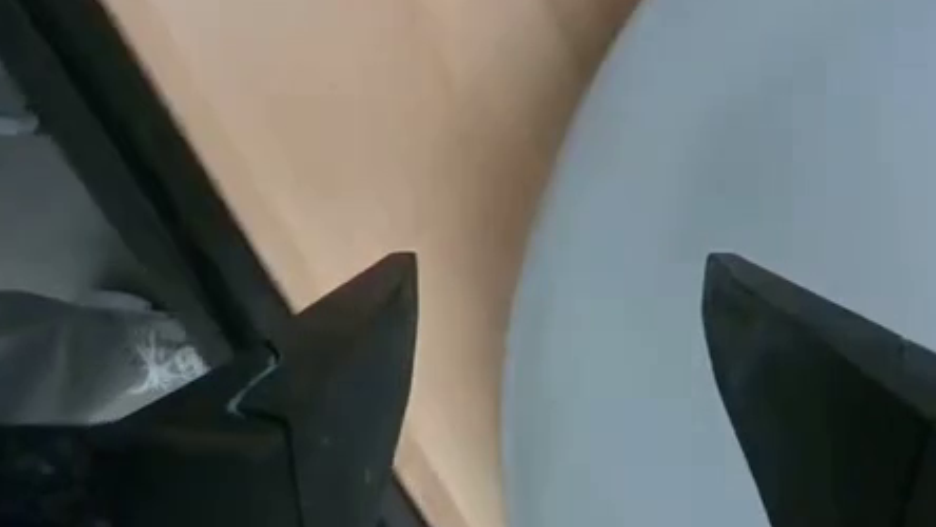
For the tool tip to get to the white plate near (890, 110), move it 6.4 cm right, 1.8 cm up and 3.7 cm forward.
